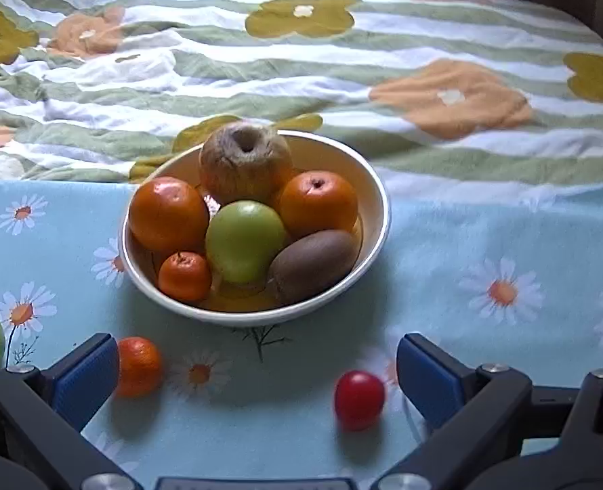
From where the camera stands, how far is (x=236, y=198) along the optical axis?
365 millimetres

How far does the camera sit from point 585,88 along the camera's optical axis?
0.84 m

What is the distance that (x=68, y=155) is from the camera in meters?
0.83

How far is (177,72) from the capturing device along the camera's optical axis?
3.228 feet

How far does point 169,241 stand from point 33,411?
27.7cm

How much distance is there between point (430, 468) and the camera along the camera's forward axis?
0.07m

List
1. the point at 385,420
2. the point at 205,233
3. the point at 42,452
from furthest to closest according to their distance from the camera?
the point at 205,233, the point at 385,420, the point at 42,452

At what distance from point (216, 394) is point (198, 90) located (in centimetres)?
77.0

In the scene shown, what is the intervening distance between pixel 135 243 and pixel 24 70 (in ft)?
3.19

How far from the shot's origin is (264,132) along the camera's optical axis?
1.236 feet

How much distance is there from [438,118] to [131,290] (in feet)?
1.95

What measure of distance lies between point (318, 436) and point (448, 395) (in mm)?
193

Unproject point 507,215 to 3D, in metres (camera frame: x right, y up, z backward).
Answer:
(0.169, 0.022, -0.389)

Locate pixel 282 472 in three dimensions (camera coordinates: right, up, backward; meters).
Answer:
(-0.008, -0.128, -0.263)

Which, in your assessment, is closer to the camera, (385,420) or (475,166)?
(385,420)

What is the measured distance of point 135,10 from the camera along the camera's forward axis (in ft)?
3.83

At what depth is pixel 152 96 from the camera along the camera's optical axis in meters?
0.94

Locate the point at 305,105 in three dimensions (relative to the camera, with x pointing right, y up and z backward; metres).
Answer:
(0.009, 0.242, -0.855)

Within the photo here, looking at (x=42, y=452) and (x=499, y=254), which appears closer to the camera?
(x=42, y=452)

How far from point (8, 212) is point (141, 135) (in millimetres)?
439

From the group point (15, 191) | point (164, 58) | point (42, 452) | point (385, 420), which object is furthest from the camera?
point (164, 58)

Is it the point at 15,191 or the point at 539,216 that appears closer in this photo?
the point at 539,216

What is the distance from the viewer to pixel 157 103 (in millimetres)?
915
